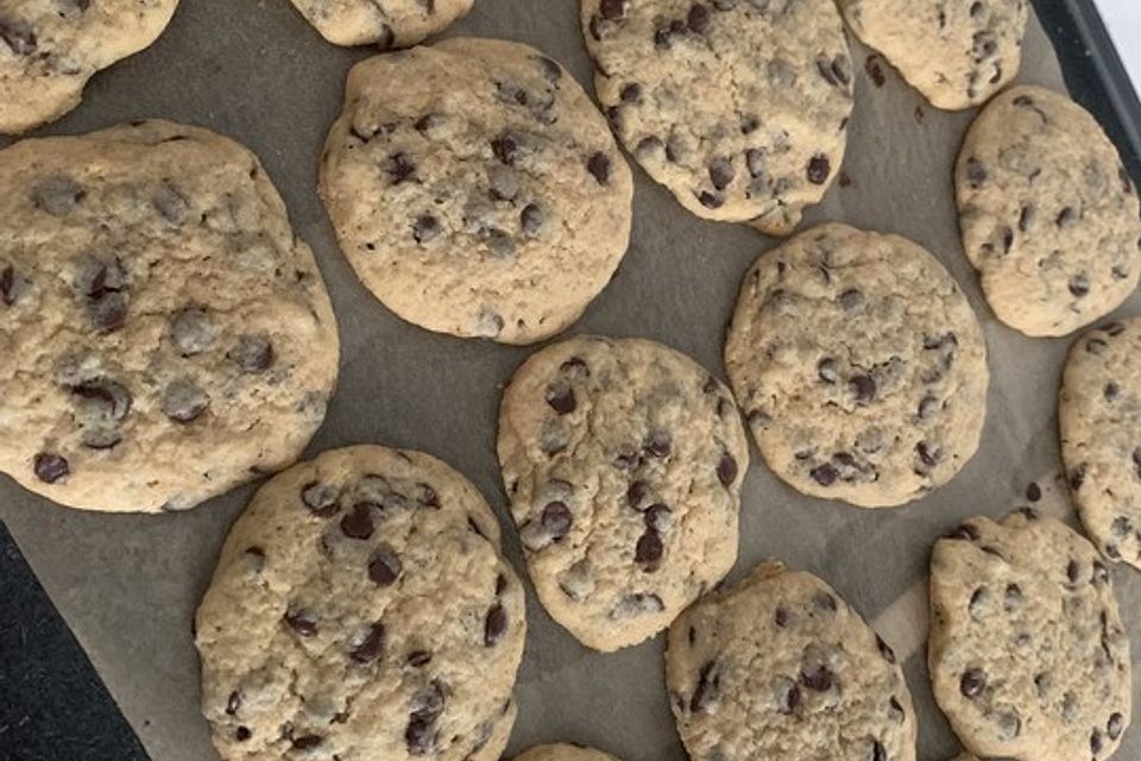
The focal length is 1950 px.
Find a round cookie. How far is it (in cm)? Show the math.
Position in the image: (622, 484)
Opposite edges: (607, 339), (636, 641)
Apparent size = √((636 − 607)² + (641 − 339)²) = 303 px
True size ≈ 7.3 cm
Depth = focal length × true size ÷ apparent size = 1950 × 7.3 ÷ 303 = 47.0 cm
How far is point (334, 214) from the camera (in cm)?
45.5
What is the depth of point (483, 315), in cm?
46.2
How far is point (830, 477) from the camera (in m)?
0.504
